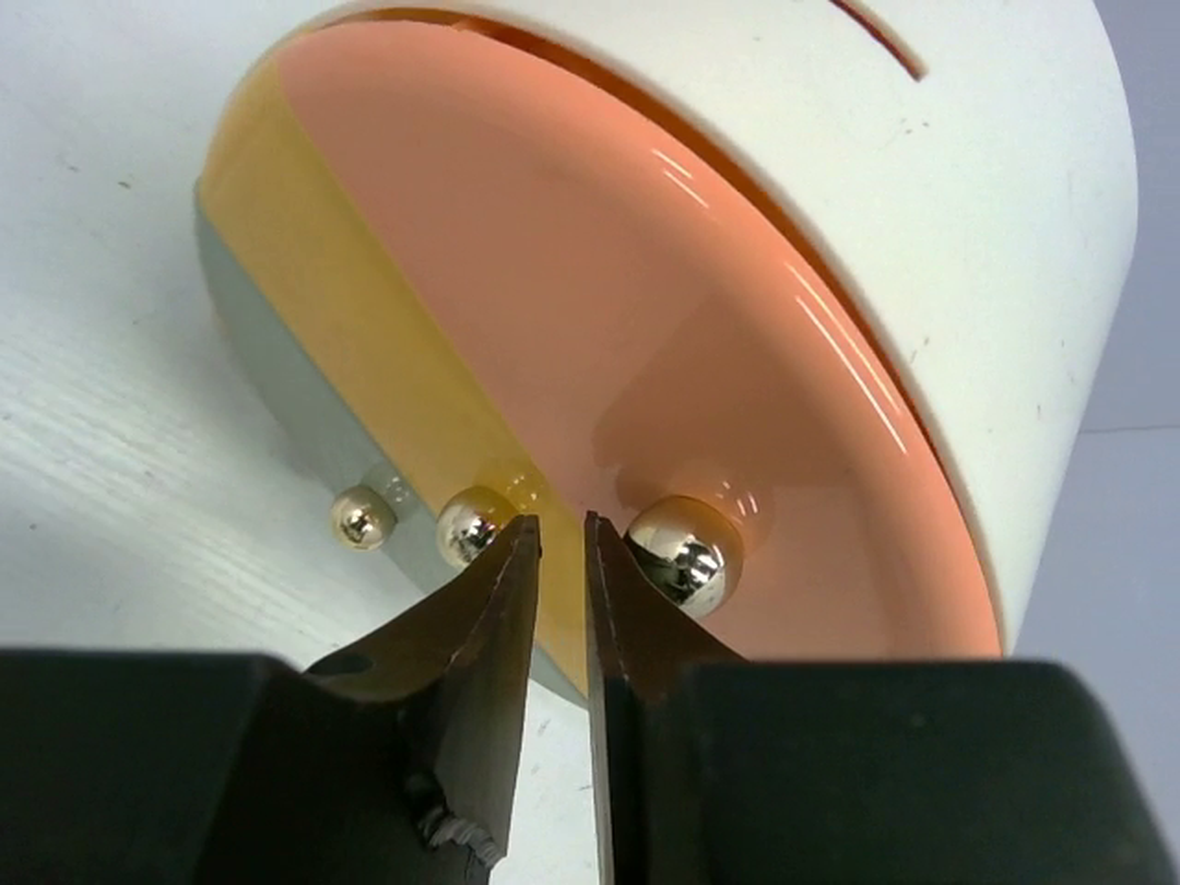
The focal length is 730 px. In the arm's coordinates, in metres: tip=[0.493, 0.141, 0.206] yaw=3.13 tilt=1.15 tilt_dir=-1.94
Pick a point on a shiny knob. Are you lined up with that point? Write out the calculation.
Shiny knob: pixel (686, 544)
Where the gripper would land if lowered straight down: (466, 536)
Error right in the image ≈ 0.006 m
Error up in the image ≈ -0.002 m
Image right, in the arm's axes = (cos(yaw), sin(yaw)) = (cos(3.13), sin(3.13)) = (-1.000, 0.012)
Image up, in the arm's axes = (-sin(yaw), cos(yaw)) = (-0.012, -1.000)
Move = error right * image right + error up * image up = 0.006 * (-1.000, 0.012) + (-0.002) * (-0.012, -1.000) = (-0.006, 0.002) m
Goal = tip + move = (0.493, 0.141) + (-0.006, 0.002) = (0.487, 0.143) m
Distance to move = sqrt((-0.006)^2 + 0.002^2) = 0.006 m
Lined up (within 0.02 m)? 0.006 < 0.02, so yes
